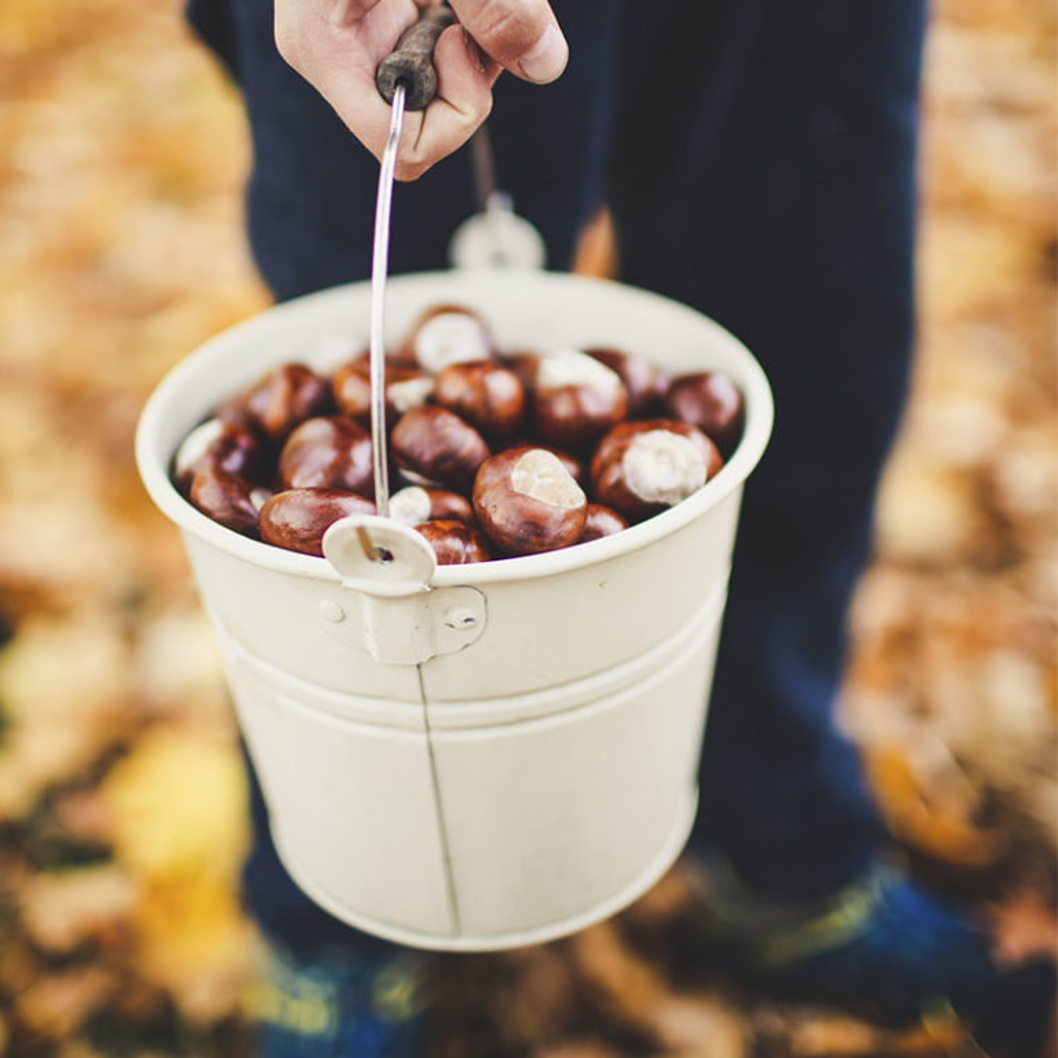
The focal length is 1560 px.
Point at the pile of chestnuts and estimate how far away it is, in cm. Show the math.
Location: (462, 442)
Edge pixels: (177, 459), (739, 430)
Apparent size = √((739 − 177)² + (459 − 430)²) = 563 px
Physical size ≈ 15.5 cm
Distance from the camera = focal length × physical size / apparent size = 1560 × 15.5 / 563 = 42.9 cm
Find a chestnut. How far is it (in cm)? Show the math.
Location: (652, 466)
Edge pixels: (593, 484), (715, 447)
Apparent size = √((715 − 593)² + (484 − 447)²) = 127 px
Physical size ≈ 3.4 cm
Distance from the camera = focal length × physical size / apparent size = 1560 × 3.4 / 127 = 41.8 cm
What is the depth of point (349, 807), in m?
0.41
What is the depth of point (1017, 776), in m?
0.62
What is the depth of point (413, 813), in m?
0.41
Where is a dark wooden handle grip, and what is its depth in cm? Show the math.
Location: (415, 59)
Edge pixels: (390, 102), (438, 7)
Apparent size = √((438 − 390)² + (102 − 7)²) = 106 px
Physical size ≈ 2.4 cm
Distance from the camera = focal length × physical size / apparent size = 1560 × 2.4 / 106 = 35.3 cm
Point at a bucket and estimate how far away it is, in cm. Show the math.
Location: (473, 663)
Edge pixels: (445, 277), (489, 944)
Apparent size = √((489 − 445)² + (944 − 277)²) = 668 px
Physical size ≈ 17.4 cm
Distance from the camera = focal length × physical size / apparent size = 1560 × 17.4 / 668 = 40.6 cm
